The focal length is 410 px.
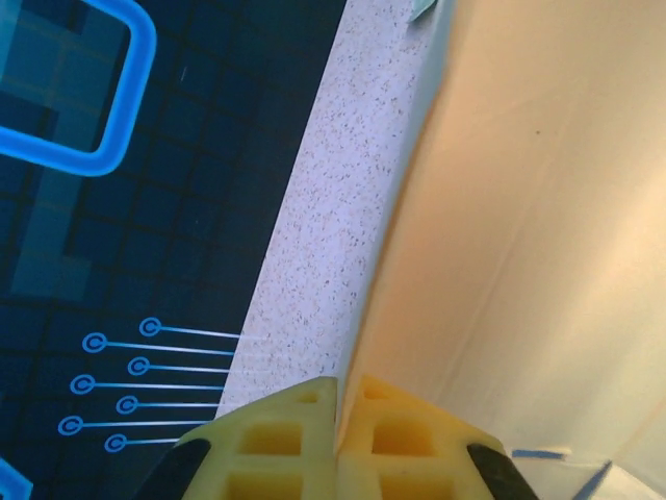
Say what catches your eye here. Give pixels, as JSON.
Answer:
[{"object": "box", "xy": [542, 209]}]

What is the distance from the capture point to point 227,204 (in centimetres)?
36.3

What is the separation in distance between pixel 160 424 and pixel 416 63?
14.93 inches

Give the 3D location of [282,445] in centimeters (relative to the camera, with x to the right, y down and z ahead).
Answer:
(-0.9, 3.4, 7.1)

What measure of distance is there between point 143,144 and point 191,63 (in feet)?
0.25

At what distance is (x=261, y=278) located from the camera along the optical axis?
390mm

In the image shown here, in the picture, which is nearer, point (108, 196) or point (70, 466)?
point (108, 196)

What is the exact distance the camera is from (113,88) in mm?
295

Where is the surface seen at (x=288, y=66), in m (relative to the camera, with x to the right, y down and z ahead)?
(-0.040, -0.165, 0.363)

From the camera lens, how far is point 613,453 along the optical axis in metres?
0.18

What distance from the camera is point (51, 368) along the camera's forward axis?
0.32 meters

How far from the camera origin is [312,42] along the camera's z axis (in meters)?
0.37

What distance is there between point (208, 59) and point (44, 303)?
22.8 cm

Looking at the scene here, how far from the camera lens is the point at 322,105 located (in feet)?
1.22

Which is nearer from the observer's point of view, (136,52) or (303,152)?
(136,52)

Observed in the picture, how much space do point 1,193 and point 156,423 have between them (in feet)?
0.76

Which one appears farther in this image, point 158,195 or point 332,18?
point 332,18

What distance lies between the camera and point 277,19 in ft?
1.14
